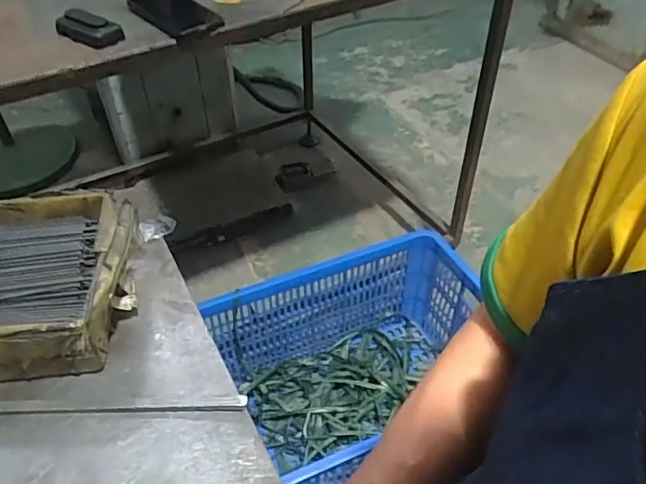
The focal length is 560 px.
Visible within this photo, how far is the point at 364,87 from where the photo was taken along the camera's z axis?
231.9cm

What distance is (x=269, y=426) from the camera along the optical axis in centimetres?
118.2

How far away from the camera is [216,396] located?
0.47m

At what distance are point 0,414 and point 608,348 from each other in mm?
463

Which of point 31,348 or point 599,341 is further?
point 31,348

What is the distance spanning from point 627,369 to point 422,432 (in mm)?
163

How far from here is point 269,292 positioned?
1.13 meters

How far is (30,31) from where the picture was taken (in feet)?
2.50

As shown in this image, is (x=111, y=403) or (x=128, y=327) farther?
(x=128, y=327)

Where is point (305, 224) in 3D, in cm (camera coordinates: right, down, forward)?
(-5.6, -5.4, 170.4)

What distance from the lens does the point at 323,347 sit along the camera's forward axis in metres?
1.32

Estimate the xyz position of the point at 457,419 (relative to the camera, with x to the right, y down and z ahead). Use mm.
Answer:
(88, 117, 368)

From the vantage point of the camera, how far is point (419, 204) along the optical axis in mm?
1726

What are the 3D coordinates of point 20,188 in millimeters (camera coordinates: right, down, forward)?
(-1131, -201, 2025)

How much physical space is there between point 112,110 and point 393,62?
125.7 centimetres

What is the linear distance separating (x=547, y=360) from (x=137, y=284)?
0.43 metres

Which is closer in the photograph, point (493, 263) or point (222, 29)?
point (493, 263)

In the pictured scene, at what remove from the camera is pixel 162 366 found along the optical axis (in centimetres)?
50.0

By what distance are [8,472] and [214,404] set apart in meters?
0.17

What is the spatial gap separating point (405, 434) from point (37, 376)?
1.088 feet

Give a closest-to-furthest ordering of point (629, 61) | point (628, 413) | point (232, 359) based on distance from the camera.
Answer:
1. point (628, 413)
2. point (232, 359)
3. point (629, 61)

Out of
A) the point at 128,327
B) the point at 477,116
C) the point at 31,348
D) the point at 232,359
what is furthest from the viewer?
the point at 232,359

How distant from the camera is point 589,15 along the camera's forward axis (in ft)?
7.59
